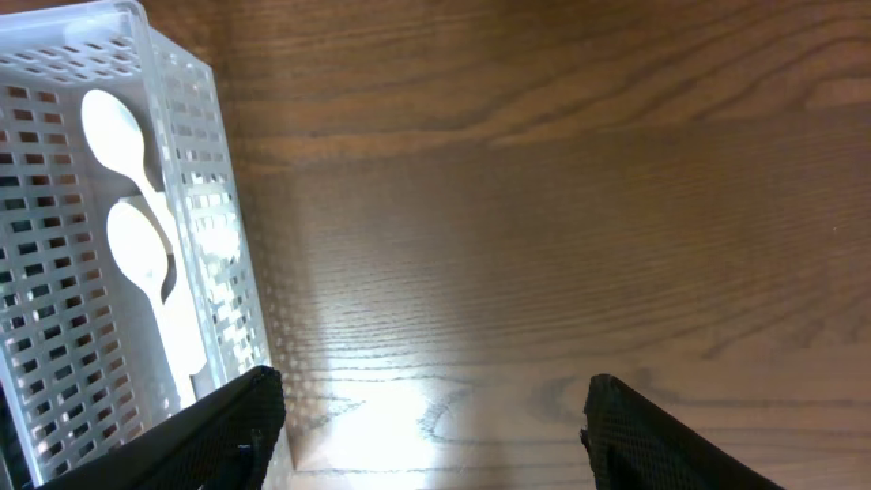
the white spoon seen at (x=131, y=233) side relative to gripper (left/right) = Left.
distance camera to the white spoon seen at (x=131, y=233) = 12 inches.
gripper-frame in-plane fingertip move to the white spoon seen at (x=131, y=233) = Left 8 inches; down 2 inches.
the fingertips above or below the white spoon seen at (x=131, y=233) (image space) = Below.
